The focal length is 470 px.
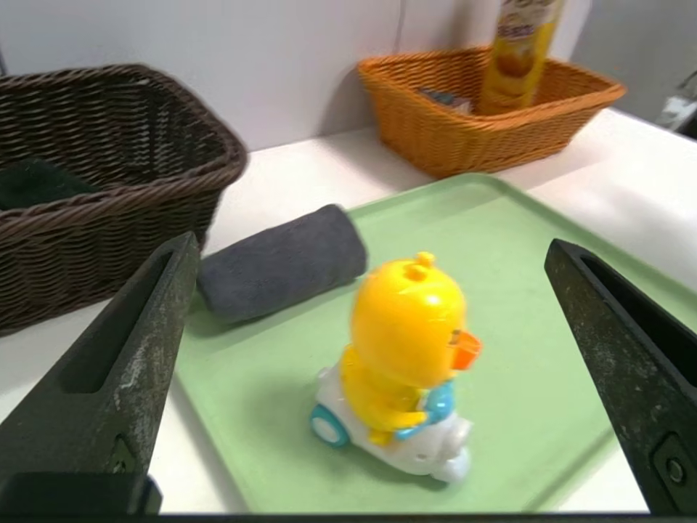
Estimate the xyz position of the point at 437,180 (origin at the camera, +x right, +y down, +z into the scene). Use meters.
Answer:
(0.097, -0.088, 0.516)

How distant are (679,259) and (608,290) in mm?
419

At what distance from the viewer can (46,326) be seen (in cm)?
30.2

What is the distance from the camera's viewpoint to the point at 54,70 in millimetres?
364

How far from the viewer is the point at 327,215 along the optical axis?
1.143 feet

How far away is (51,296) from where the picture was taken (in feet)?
0.952

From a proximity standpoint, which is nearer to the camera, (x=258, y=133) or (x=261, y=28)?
(x=261, y=28)

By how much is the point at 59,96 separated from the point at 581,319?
1.350ft

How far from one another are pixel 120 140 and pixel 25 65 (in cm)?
8.6

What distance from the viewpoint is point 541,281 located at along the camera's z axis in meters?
0.390

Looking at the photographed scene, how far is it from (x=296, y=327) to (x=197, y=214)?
10.1cm

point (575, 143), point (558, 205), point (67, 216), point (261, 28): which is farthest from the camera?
point (575, 143)

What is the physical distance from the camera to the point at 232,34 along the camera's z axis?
1.437ft

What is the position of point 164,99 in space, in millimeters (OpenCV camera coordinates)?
(-153, -135, 383)

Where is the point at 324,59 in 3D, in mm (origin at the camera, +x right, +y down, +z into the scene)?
(-27, -222, 515)

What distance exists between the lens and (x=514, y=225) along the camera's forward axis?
17.87 inches

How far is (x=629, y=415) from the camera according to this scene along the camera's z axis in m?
0.089

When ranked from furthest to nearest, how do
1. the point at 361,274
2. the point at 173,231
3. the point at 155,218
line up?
1. the point at 361,274
2. the point at 173,231
3. the point at 155,218

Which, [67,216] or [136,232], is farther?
[136,232]

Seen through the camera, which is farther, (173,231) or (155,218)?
(173,231)

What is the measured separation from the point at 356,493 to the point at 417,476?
0.114 ft

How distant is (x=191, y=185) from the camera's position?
0.900ft

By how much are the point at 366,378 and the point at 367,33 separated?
437 millimetres
